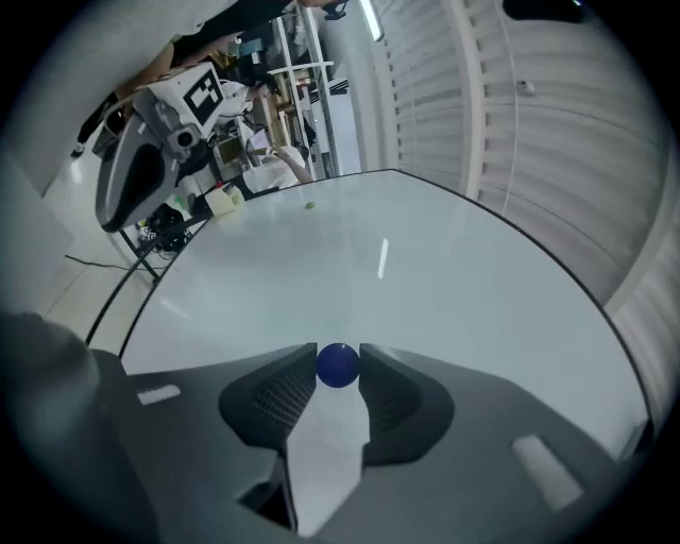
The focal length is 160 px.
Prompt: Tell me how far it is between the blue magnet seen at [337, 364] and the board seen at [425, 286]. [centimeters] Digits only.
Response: 15.8

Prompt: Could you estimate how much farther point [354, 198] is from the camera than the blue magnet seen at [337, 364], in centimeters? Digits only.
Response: 35.6

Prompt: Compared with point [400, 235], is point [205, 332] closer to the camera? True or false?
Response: true

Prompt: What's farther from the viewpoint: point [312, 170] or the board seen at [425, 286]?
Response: point [312, 170]

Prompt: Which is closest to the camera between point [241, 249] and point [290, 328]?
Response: point [290, 328]

